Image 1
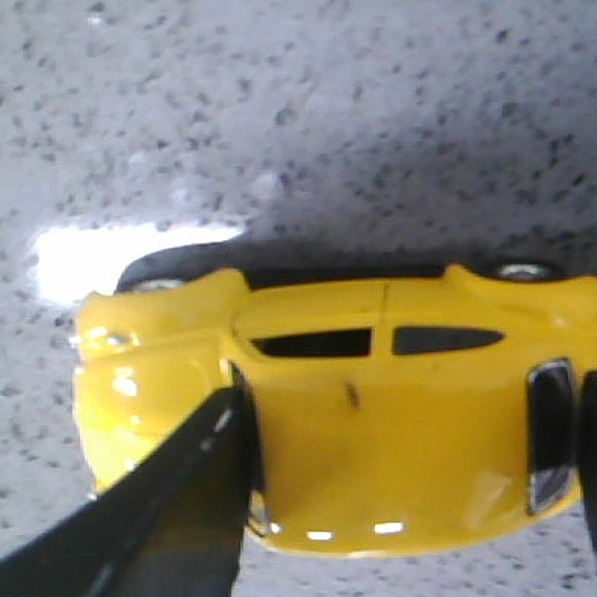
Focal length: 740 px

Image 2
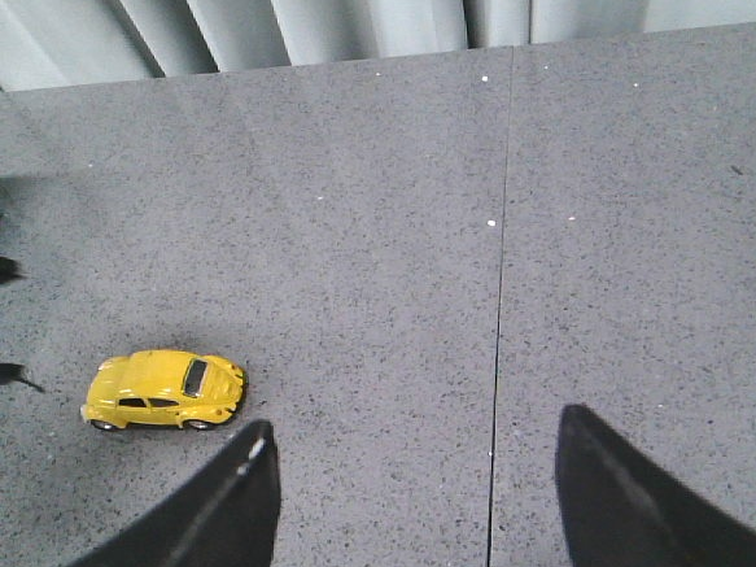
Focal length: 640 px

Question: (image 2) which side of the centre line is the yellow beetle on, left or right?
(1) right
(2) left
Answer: 2

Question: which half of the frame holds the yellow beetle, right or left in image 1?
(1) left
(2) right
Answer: 2

